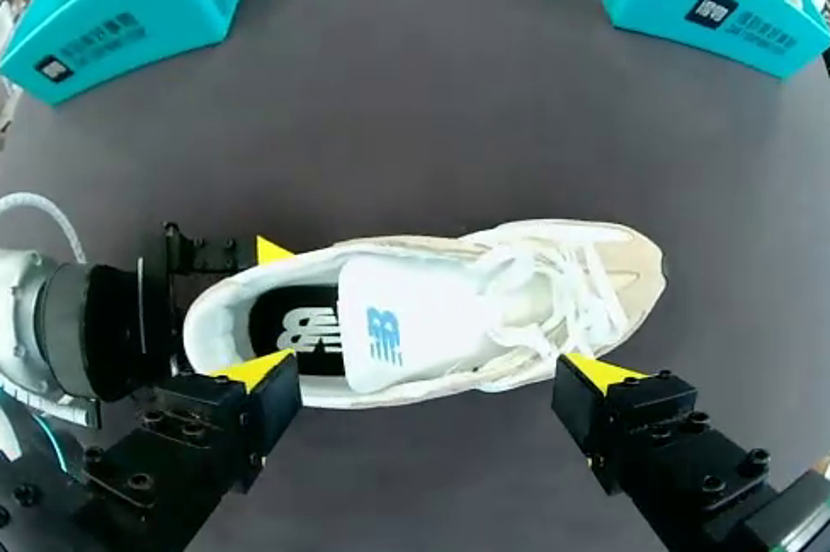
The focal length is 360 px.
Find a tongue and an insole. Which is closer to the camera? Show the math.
Tongue: at (415, 318), depth ≈ 15.2 cm
Insole: at (295, 318), depth ≈ 20.9 cm
Comparison: 15.2 < 20.9
Closer to the camera: tongue
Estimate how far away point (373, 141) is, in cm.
27.4
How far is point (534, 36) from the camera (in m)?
0.296
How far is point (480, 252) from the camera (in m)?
0.162
